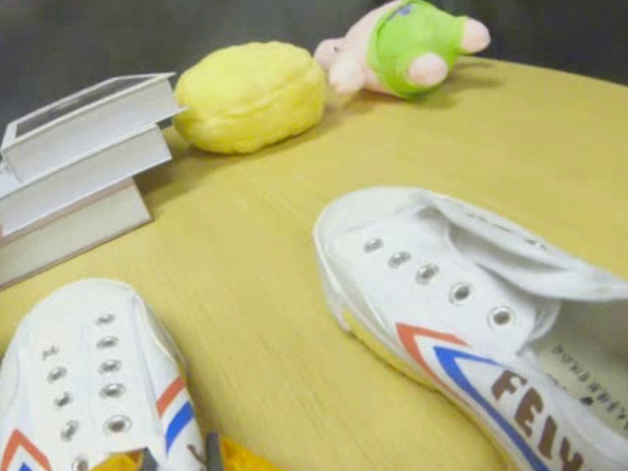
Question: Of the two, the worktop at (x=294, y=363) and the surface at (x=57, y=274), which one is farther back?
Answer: The surface at (x=57, y=274) sits farther back.

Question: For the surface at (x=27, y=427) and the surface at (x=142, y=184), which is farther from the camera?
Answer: Farther: the surface at (x=142, y=184)

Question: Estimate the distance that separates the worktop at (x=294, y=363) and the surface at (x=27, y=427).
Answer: I get 4.8 in.

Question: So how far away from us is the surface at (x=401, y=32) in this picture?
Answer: 17.1 in or so.

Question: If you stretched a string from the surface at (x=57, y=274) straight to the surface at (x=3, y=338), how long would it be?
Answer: They're about 2.9 in apart.

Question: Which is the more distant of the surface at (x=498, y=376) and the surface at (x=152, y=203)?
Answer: It's the surface at (x=152, y=203).

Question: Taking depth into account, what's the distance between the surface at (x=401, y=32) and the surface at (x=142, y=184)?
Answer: Around 12.4 in, point to point.

